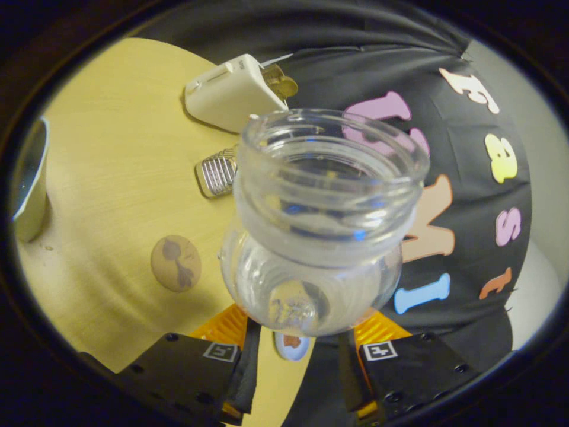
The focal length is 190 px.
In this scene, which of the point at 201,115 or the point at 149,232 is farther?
the point at 201,115

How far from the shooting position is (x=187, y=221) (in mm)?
268

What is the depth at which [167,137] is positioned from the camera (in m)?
0.266

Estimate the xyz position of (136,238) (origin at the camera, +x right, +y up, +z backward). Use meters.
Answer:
(-0.180, -0.032, -0.182)

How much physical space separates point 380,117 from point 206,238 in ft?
2.263

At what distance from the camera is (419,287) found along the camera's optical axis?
0.584 m

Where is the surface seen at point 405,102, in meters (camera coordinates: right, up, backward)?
(0.432, 0.486, -0.506)

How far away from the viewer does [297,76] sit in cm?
63.2

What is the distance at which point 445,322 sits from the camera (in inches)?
21.03

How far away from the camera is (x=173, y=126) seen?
0.282m

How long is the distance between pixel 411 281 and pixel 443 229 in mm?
265

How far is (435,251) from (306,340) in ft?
1.874

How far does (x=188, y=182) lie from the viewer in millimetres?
293

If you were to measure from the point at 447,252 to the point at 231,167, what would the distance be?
773 mm

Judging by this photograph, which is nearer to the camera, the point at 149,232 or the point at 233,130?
the point at 149,232

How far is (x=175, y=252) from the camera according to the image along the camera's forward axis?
22.4 cm

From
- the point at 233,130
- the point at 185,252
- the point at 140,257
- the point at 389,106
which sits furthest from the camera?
the point at 389,106

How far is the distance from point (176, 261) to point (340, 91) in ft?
2.595

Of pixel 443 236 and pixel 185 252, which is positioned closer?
pixel 185 252

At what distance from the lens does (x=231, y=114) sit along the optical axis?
0.365 metres

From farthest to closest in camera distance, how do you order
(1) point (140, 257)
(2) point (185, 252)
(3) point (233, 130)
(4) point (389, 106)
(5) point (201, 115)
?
(4) point (389, 106) → (3) point (233, 130) → (5) point (201, 115) → (2) point (185, 252) → (1) point (140, 257)

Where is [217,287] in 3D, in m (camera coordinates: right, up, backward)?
(-0.106, -0.130, -0.269)

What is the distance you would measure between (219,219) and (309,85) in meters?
0.704
